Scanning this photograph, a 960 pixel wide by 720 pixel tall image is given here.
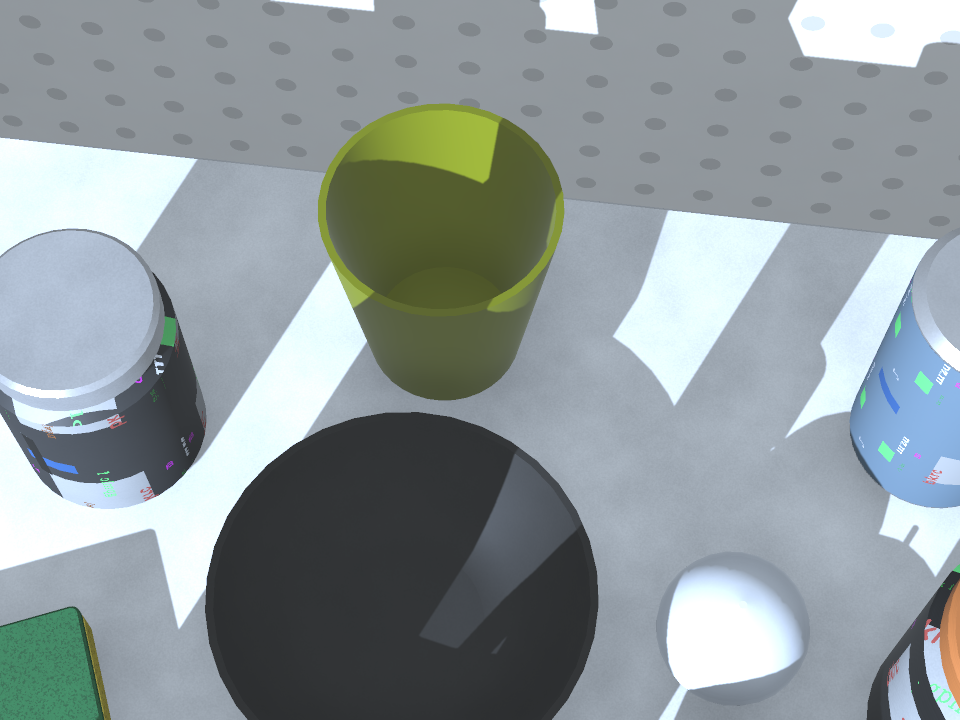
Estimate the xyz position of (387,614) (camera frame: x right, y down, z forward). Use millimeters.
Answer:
(-36, 99, 683)

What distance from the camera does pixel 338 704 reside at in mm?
665

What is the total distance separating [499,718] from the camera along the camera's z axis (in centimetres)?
65.1

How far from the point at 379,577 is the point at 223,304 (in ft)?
0.462

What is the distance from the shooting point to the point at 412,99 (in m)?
0.981

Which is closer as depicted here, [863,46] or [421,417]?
[421,417]

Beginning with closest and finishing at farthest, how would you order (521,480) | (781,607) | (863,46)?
1. (781,607)
2. (521,480)
3. (863,46)

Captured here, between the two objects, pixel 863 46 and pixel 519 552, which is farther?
pixel 863 46

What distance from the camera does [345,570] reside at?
690mm

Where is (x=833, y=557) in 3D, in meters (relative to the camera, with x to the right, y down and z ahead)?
(0.140, 0.078, 0.698)

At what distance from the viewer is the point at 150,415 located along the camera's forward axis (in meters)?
0.646

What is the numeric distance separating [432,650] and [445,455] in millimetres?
75

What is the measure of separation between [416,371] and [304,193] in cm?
11.9

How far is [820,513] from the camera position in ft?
2.316

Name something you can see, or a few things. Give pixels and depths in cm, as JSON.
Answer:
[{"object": "ball", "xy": [733, 628], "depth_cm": 62.8}, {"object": "bowl", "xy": [402, 579], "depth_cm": 68.9}]

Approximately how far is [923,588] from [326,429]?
242mm

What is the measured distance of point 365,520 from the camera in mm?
696

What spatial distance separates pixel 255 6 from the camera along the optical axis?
0.922 metres
